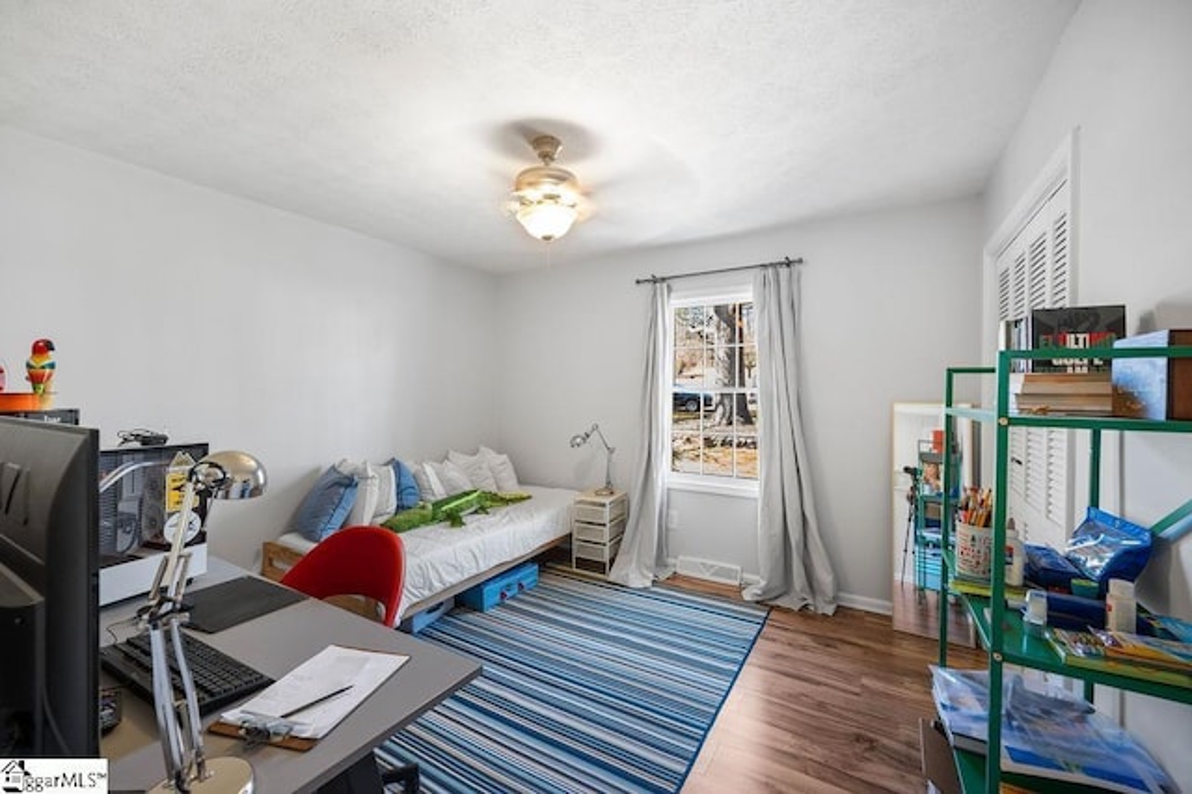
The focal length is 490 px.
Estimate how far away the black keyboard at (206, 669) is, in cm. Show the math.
Opposite edges: (102, 649), (265, 687)
Real size across the line of sight ~ 37.0 cm
Size in the image = sqrt((265 - 102)**2 + (687 - 649)**2) = 167 px
Distance from the camera = focal length * real size / size in the image = 490 * 37.0 / 167 = 108.6 cm
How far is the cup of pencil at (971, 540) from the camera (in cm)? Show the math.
Opposite edges: (975, 487), (971, 580)
Real size across the line of sight ~ 26.1 cm
Size in the image = sqrt((975 - 971)**2 + (580 - 487)**2) = 93 px
Distance from the camera = focal length * real size / size in the image = 490 * 26.1 / 93 = 137.5 cm
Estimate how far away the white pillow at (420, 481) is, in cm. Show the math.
Opposite edges: (414, 462), (430, 501)
Real size across the line of sight ~ 32.4 cm
Size in the image = sqrt((430 - 414)**2 + (501 - 462)**2) = 42 px
Distance from the camera = focal length * real size / size in the image = 490 * 32.4 / 42 = 378.0 cm
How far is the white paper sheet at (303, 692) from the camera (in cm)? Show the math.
Opposite edges: (221, 721), (407, 657)
Real size across the line of sight ~ 41.4 cm
Size in the image = sqrt((407 - 221)**2 + (721 - 657)**2) = 197 px
Distance from the camera = focal length * real size / size in the image = 490 * 41.4 / 197 = 103.0 cm
